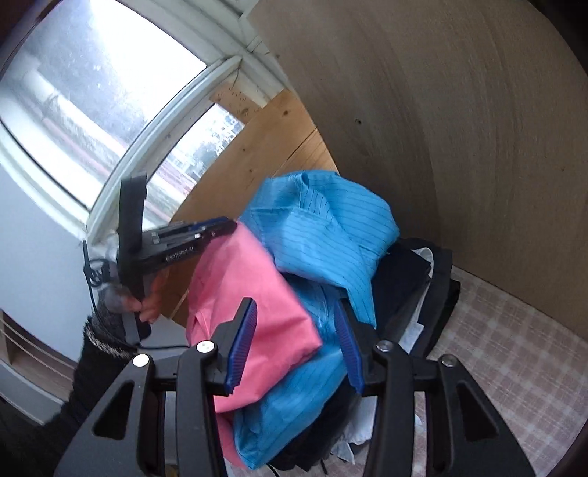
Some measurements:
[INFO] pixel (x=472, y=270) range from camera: 23.3 cm.
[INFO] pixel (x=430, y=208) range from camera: 23.5 cm.
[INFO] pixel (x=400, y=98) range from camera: 15.7 cm.
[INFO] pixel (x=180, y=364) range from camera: 6.3 cm.
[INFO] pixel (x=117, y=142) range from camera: 28.3 cm.
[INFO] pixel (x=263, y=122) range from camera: 33.7 cm.
